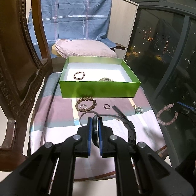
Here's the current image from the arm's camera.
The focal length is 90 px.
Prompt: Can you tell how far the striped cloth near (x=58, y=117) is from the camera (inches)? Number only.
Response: 9.6

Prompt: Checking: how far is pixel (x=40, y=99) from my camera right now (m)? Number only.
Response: 0.251

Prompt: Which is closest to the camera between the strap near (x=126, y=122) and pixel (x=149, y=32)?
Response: strap near (x=126, y=122)

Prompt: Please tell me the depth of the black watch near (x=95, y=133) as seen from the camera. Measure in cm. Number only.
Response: 9.9

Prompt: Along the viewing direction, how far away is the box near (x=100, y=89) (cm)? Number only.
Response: 29.3

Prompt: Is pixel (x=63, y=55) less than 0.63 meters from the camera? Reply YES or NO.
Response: YES

